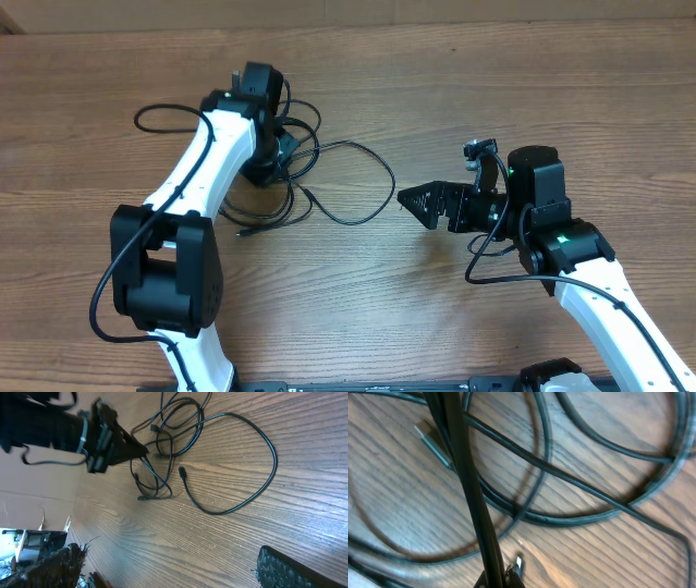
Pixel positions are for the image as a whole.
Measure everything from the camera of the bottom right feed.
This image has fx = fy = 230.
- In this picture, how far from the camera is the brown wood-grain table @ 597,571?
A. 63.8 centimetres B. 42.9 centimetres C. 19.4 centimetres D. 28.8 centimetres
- C
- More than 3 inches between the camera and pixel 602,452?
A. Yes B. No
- A
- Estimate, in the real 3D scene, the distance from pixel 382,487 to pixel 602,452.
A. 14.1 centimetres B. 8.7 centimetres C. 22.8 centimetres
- A
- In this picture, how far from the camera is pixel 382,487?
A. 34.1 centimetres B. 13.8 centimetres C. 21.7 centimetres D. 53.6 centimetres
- B
